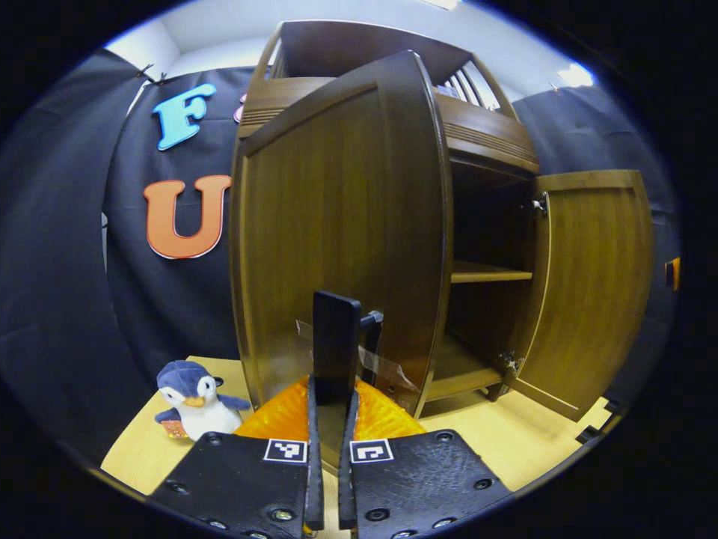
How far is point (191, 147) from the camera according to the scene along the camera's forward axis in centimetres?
54.7

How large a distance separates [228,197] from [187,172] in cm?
18.9

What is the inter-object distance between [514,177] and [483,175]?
0.213ft

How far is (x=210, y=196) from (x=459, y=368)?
875 millimetres

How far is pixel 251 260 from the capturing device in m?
0.278

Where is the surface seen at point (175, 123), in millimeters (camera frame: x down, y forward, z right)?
(-599, 494, -619)

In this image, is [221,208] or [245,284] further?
[221,208]

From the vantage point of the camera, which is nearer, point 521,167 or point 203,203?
point 521,167

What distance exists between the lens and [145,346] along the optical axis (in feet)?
1.790

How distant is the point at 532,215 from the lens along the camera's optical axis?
372 mm

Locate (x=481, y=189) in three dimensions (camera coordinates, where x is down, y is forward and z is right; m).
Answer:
(-0.218, 0.496, 0.300)

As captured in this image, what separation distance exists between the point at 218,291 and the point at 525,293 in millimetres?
805

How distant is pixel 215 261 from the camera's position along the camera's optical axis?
0.622 meters

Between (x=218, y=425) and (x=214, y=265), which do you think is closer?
(x=218, y=425)

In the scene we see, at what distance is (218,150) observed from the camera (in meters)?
0.586

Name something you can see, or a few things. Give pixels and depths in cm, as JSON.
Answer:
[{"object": "plush penguin", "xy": [194, 400], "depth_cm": 23.6}]

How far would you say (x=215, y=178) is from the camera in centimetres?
59.5

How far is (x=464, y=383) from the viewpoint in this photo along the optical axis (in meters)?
0.428
